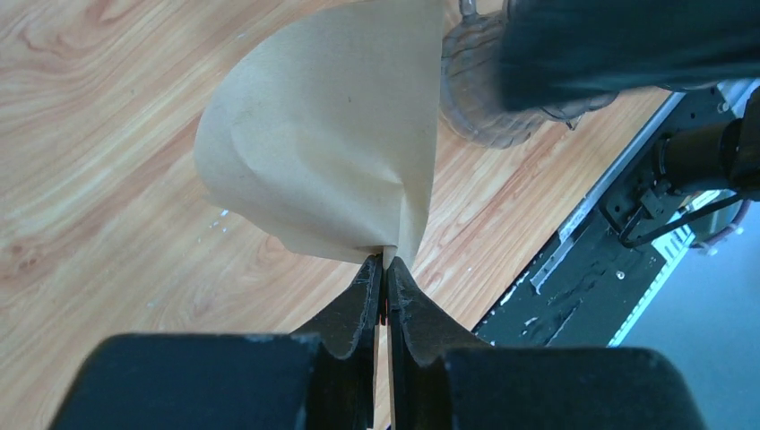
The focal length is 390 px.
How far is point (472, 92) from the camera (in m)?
0.283
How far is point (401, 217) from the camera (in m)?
0.139
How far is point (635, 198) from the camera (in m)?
0.377
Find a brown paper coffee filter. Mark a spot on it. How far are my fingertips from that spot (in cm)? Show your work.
Where the fingertips would meet: pixel (383, 264), depth ≈ 14.9 cm
Brown paper coffee filter: pixel (315, 139), depth ≈ 12.1 cm
Ahead = object depth - fingertip depth = 12.1 - 14.9 = -2.8 cm
Right of the fingertips ≈ -2.1 cm
Down from the fingertips ≈ -4.2 cm
Distance = √(ahead² + right² + down²) = √((-2.8)² + (-2.1)² + (-4.2)²) = 5.5 cm
